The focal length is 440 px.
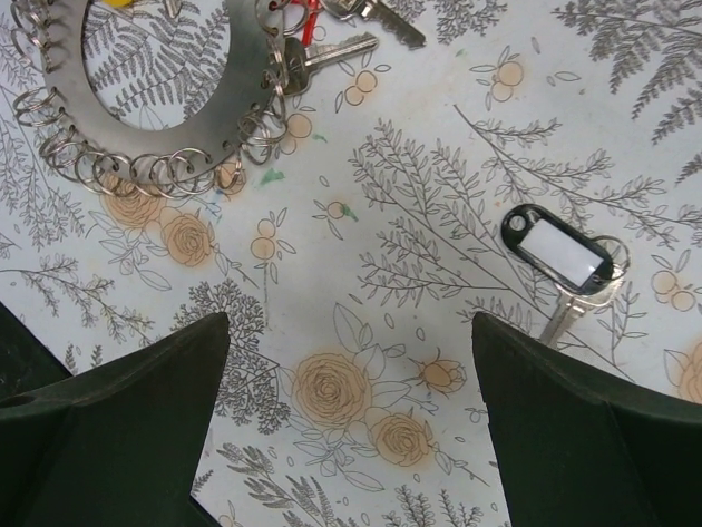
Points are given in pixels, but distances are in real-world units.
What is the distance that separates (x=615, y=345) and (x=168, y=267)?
0.708 feet

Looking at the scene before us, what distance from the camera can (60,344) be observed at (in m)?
0.255

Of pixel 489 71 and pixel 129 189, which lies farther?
pixel 129 189

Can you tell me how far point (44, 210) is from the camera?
247 millimetres

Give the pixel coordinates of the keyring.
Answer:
(164, 136)

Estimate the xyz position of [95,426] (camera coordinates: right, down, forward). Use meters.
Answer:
(-0.043, 0.027, 0.073)

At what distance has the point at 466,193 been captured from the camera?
0.622 feet

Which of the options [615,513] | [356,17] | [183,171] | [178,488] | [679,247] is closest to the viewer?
[615,513]

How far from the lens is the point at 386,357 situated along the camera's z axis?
0.207 m

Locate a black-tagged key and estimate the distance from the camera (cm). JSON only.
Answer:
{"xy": [556, 255], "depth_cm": 18.0}

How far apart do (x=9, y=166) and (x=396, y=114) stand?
0.733 ft

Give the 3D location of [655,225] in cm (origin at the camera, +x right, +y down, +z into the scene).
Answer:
(12.2, -1.5, 17.3)

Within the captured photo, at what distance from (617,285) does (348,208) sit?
0.119 meters

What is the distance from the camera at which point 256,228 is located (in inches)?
8.50

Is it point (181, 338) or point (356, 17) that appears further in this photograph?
point (356, 17)

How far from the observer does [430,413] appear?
0.205m

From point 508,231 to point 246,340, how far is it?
0.137 m

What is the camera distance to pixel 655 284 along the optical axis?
0.575 feet

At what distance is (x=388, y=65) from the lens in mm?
192
